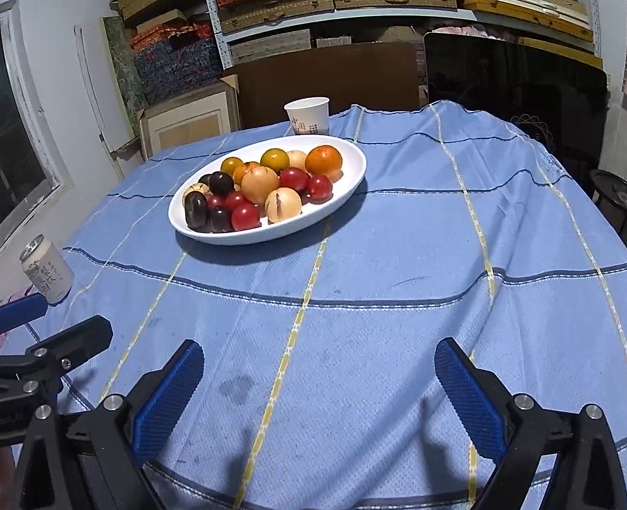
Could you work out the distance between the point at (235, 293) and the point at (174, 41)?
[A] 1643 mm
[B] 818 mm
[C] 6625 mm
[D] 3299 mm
A
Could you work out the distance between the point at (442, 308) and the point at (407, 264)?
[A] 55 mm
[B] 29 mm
A
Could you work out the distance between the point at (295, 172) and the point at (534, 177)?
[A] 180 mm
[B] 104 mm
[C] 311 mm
C
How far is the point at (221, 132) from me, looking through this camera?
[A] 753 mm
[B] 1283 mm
B
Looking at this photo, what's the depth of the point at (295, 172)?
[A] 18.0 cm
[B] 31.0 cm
B
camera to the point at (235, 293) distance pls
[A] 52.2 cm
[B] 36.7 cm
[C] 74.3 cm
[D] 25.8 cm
D
